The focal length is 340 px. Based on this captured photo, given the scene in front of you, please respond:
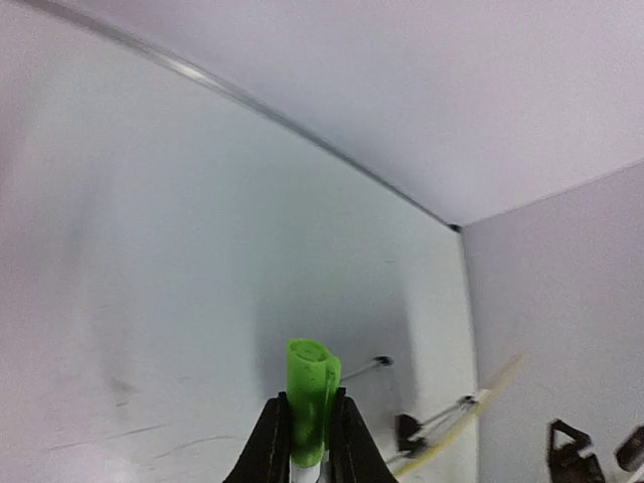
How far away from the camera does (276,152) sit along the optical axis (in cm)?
45.2

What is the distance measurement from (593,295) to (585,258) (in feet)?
0.30

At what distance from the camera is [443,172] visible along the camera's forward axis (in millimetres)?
665

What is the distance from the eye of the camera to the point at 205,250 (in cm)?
33.6

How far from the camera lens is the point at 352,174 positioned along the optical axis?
569mm

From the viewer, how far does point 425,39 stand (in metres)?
0.38

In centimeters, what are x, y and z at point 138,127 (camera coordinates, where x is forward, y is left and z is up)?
(31.6, 18.4, 11.3)

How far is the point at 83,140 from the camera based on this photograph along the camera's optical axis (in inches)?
10.57

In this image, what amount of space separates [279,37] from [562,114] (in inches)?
19.43

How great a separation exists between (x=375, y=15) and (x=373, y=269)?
1.197ft

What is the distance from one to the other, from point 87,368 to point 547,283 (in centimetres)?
87.6

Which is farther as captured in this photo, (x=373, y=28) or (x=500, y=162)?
(x=500, y=162)

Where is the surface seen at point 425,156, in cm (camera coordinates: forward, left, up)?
(62.0, -21.3, 15.0)

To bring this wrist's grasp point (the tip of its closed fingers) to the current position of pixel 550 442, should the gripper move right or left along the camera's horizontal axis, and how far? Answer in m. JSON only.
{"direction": "right", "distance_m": 0.308}

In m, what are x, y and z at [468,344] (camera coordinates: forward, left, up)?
(0.716, -0.361, -0.255)

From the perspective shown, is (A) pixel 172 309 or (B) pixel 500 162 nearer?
(A) pixel 172 309

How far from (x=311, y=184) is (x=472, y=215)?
21.75 inches

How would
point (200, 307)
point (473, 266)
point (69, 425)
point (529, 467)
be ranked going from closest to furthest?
point (69, 425)
point (200, 307)
point (529, 467)
point (473, 266)

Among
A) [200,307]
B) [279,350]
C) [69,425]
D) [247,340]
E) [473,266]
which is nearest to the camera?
[69,425]

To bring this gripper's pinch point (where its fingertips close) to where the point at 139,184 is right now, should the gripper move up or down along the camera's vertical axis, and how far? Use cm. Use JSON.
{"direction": "up", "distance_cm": 10.1}

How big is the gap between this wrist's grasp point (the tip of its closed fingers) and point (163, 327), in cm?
23.2

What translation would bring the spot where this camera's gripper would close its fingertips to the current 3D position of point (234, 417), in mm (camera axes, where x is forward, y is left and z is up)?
(204, 77, -126)

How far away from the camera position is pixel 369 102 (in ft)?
1.63

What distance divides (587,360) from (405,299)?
484mm

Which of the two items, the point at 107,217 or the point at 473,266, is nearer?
the point at 107,217

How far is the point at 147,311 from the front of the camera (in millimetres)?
274

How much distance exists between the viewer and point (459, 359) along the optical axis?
662 millimetres
